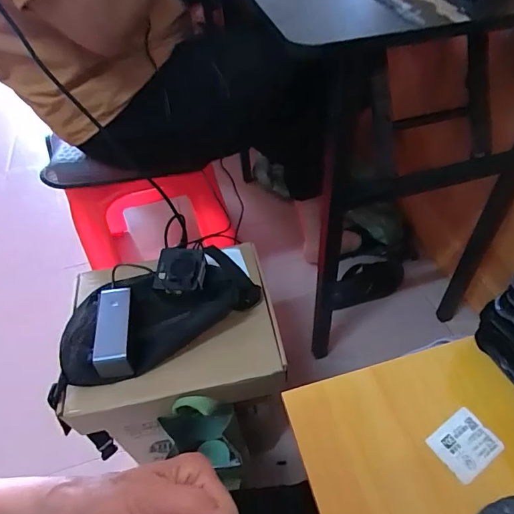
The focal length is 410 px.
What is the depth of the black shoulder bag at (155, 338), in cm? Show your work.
Opposite edges: (49, 406), (247, 270)
Actual span ≈ 38.1 cm
Apparent span = √((247 - 49)² + (406 - 270)²) = 240 px
Distance = focal length · actual span / apparent span = 410 · 38.1 / 240 = 65.1 cm
